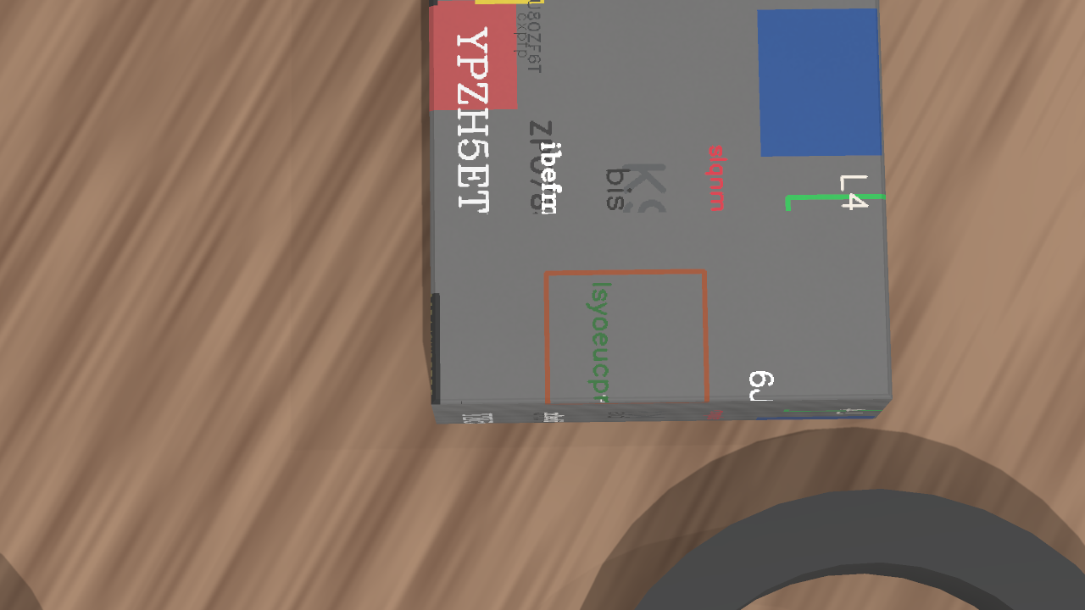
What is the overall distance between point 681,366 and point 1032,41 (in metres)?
0.095

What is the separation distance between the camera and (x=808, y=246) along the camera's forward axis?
1.593ft

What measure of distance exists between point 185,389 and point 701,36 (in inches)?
4.33

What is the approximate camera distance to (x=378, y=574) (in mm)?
503

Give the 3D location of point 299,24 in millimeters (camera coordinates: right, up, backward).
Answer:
(-44, 51, -520)

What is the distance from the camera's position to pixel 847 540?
0.480m

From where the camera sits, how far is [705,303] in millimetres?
484

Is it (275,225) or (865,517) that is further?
(275,225)

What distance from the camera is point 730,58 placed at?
1.611ft

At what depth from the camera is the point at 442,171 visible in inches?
19.20

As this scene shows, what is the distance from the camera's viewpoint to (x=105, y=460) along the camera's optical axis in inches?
19.92

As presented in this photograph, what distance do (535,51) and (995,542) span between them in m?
0.114

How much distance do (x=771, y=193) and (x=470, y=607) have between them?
0.293ft

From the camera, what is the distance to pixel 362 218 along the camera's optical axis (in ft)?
1.685

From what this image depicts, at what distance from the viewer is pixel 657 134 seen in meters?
0.489

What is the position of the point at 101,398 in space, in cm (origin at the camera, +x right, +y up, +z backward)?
(-7.8, -1.7, -50.8)

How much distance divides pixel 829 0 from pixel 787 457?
0.264 ft

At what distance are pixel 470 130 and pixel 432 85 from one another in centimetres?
1.0

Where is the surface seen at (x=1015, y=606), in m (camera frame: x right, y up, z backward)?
(0.078, -0.050, -0.478)
